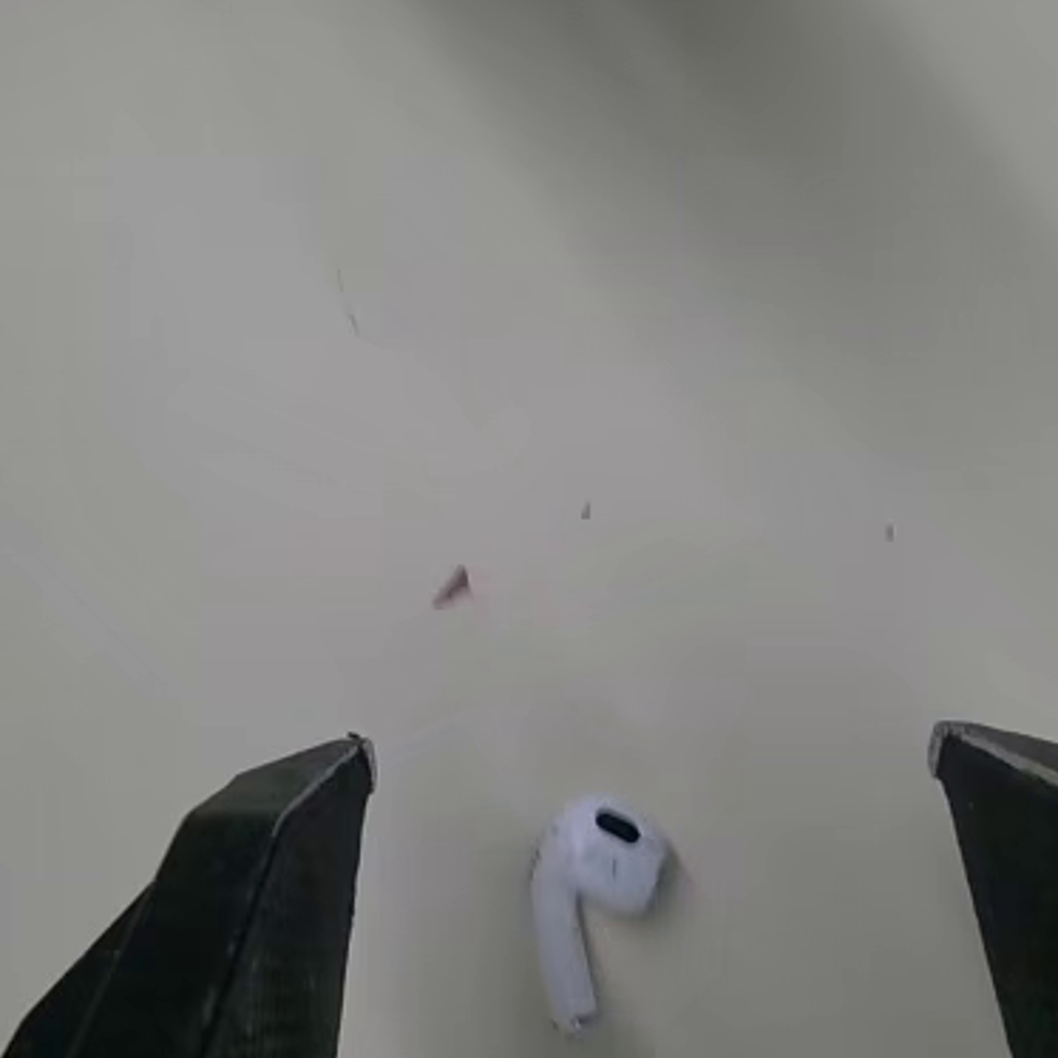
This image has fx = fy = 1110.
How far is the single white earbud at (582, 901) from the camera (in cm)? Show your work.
Physical size ~ 2.3 cm
Edge pixels: (541, 984), (629, 809)
Apparent size = sqrt((629 - 541)**2 + (984 - 809)**2) = 196 px
Depth = focal length * physical size / apparent size = 1110 * 2.3 / 196 = 13.0 cm
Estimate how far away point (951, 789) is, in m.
0.102
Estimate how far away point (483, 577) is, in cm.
14.7
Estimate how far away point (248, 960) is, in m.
0.067
